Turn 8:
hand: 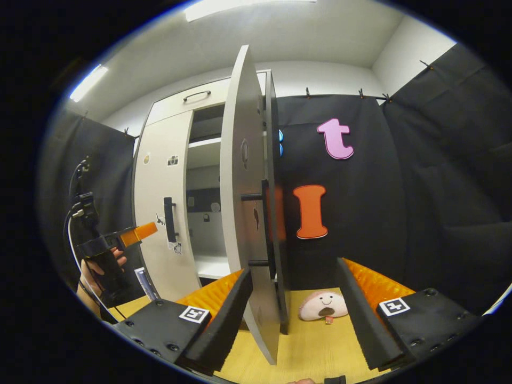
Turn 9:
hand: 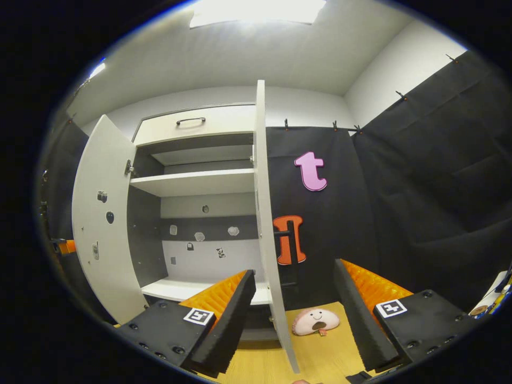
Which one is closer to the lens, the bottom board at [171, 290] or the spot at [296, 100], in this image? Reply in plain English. Between the bottom board at [171, 290] and the spot at [296, 100], the lens is nearest to the bottom board at [171, 290].
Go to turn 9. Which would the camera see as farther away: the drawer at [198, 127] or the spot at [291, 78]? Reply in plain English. Comparing the spot at [291, 78] and the drawer at [198, 127], the more distant object is the spot at [291, 78].
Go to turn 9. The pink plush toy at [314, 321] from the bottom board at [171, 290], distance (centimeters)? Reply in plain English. The pink plush toy at [314, 321] and the bottom board at [171, 290] are 55.9 centimetres apart.
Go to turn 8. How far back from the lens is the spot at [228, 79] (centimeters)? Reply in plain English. The spot at [228, 79] has a depth from the camera of 48.7 centimetres.
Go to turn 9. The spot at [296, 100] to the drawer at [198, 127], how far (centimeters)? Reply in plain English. The straight-line distance between the spot at [296, 100] and the drawer at [198, 127] is 177.8 centimetres.
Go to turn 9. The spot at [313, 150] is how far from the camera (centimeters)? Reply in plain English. The spot at [313, 150] is at a depth of 92.9 centimetres.
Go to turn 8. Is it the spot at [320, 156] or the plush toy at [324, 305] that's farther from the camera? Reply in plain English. Of the spot at [320, 156] and the plush toy at [324, 305], the camera is farther from the spot at [320, 156].
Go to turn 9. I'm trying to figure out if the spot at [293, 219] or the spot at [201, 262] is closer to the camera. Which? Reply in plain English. Weighing the spot at [293, 219] against the spot at [201, 262] for camera distance, the nearer is the spot at [201, 262].
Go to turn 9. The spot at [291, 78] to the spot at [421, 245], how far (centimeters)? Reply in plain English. Between the spot at [291, 78] and the spot at [421, 245], the distance is 231.5 centimetres.
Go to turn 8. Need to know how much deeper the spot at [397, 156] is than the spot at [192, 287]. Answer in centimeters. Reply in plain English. Taking the spot at [192, 287] as the reference, the spot at [397, 156] is farther away by 19.4 centimetres.
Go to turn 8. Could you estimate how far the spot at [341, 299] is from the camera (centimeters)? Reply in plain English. From where the picture was taken, the spot at [341, 299] is about 46.9 centimetres away.
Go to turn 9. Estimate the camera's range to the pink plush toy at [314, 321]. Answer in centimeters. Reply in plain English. The depth at the pink plush toy at [314, 321] is 46.5 centimetres.
